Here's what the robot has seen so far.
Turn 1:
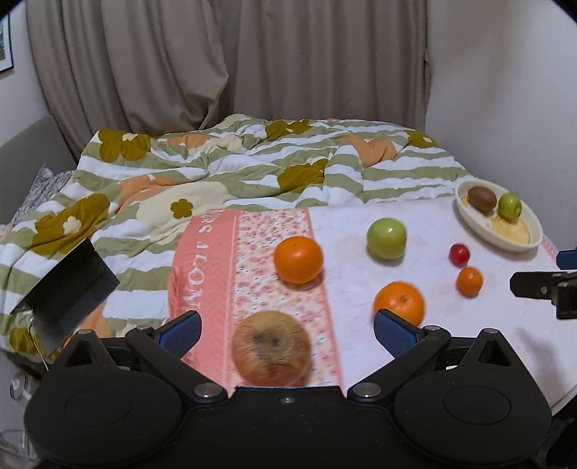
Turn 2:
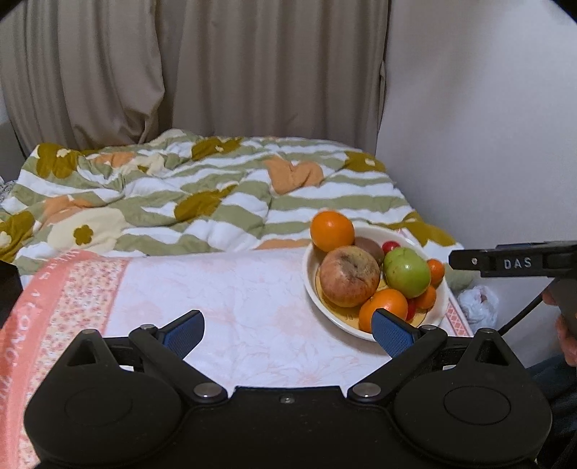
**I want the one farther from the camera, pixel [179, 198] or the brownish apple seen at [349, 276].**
Pixel [179, 198]

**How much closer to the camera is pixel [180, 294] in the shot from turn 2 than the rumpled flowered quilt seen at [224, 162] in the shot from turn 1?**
58.8 cm

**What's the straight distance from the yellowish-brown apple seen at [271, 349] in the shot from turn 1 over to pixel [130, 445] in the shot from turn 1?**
17.7 cm

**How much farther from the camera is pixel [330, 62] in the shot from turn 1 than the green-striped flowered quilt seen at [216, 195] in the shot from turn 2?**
33.2 cm

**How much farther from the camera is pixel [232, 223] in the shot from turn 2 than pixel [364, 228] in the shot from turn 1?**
27.4 cm

